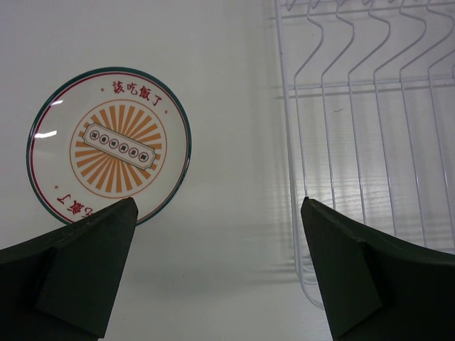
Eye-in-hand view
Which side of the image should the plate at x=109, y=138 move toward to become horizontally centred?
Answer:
right
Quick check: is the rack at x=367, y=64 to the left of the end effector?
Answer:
nope
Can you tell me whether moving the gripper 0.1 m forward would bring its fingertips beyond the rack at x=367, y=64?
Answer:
nope
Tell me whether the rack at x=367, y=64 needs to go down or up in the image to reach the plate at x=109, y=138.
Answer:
down
